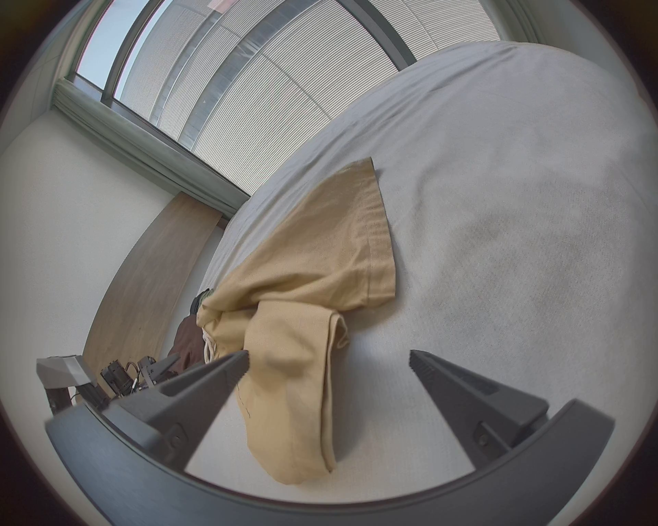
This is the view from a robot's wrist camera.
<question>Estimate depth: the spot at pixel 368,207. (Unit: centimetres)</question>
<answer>20.2</answer>
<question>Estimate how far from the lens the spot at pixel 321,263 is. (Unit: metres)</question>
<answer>0.186</answer>
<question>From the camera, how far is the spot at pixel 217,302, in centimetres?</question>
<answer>20.3</answer>
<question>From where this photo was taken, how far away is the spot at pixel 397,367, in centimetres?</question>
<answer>10.9</answer>
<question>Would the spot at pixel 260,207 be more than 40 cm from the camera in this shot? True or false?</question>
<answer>true</answer>
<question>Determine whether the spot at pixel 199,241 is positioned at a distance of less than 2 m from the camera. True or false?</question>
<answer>true</answer>
